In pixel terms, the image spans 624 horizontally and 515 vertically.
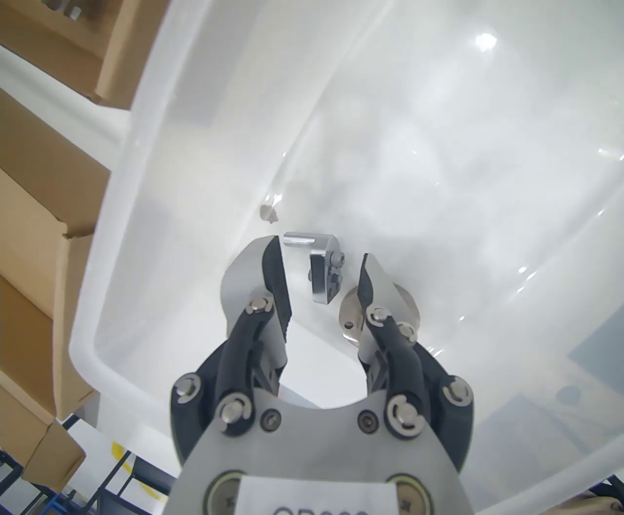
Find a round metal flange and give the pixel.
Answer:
[351,313]

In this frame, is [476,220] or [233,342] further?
[476,220]

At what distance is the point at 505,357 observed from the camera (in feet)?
0.545

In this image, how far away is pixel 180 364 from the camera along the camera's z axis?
0.215 meters

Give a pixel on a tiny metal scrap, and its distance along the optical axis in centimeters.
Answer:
[267,212], 15.4 centimeters

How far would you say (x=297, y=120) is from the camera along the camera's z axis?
132mm

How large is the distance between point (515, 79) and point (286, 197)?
5.44 inches

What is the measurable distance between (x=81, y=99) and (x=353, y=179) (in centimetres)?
19.1

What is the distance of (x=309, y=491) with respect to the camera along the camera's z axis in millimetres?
47

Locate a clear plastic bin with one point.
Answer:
(112, 205)

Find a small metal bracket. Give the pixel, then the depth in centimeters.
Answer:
(324, 270), 12.9 centimeters

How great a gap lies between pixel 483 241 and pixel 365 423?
13.5 cm

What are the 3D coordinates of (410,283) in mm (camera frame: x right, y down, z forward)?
(69, 16, 157)

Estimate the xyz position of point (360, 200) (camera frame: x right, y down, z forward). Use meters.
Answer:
(0.032, -0.036, 0.143)

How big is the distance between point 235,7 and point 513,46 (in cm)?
14.2

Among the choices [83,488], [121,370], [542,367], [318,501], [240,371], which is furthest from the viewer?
[83,488]

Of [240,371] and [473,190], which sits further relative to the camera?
[473,190]

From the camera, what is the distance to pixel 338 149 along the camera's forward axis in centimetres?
13.5

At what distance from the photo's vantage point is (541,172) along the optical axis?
122 mm

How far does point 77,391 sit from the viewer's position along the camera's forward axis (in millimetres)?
194

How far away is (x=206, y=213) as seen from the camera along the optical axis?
6.23 inches
